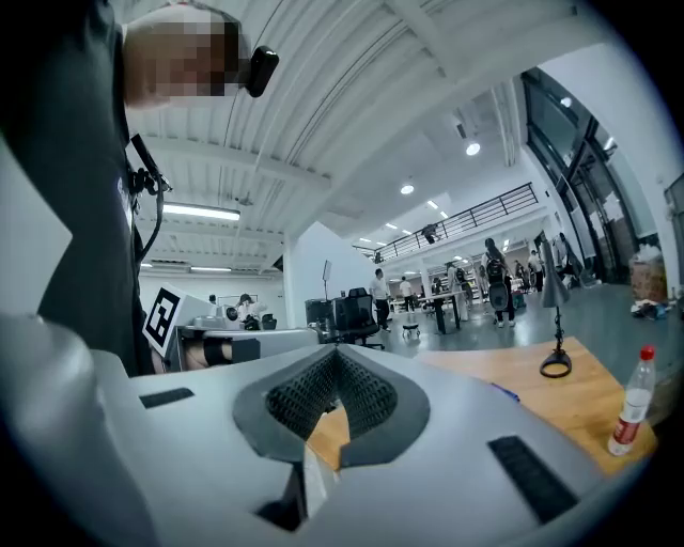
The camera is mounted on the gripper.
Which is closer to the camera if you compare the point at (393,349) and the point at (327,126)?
The point at (327,126).

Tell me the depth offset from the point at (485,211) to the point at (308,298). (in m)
-0.58 meters.

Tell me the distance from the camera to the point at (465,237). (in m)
4.62 meters.

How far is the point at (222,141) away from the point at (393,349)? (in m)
3.74 meters.

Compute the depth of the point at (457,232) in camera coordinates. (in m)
4.84 meters.

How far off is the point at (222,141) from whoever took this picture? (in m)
1.18 meters.

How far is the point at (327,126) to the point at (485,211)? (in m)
5.61 meters.

